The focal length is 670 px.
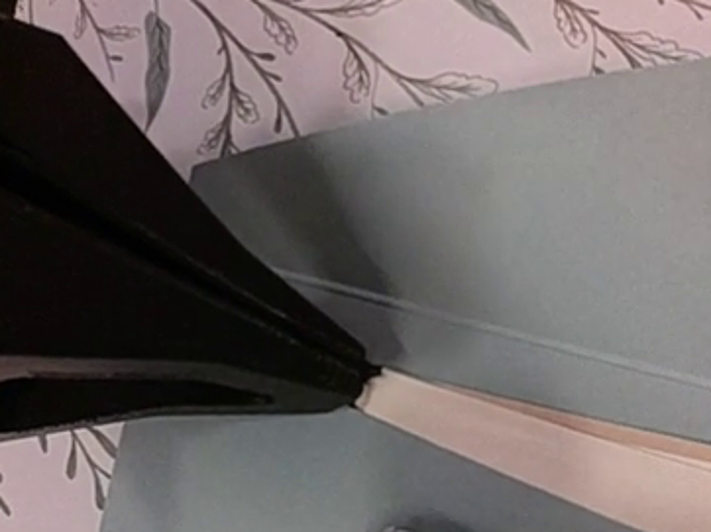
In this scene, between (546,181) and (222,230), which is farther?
(546,181)

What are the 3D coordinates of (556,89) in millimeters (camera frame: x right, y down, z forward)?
(40, -36, 126)

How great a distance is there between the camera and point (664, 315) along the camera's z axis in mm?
111

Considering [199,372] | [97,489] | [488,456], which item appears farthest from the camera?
[97,489]

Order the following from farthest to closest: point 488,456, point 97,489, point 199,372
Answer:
point 97,489 → point 488,456 → point 199,372

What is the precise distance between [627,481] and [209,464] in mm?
81

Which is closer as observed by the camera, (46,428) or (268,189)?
(46,428)

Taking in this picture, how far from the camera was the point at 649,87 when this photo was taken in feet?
0.39

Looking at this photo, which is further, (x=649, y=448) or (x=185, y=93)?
(x=185, y=93)

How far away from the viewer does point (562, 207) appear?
120 millimetres

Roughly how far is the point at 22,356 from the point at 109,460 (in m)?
0.08

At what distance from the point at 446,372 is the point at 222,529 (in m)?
0.06

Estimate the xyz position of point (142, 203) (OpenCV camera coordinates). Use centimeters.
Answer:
(-2.9, -0.9, 8.7)

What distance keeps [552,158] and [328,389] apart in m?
0.06

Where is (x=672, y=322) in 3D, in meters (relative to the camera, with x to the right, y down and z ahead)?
(0.057, 0.010, 0.110)

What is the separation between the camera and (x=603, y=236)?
11.7cm

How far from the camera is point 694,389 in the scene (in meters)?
0.11

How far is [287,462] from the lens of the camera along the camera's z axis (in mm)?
126

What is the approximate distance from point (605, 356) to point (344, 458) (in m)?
0.05

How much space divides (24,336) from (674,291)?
10.4 centimetres

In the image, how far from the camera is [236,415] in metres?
0.12

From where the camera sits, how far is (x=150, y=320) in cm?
8.4

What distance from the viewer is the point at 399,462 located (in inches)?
4.71
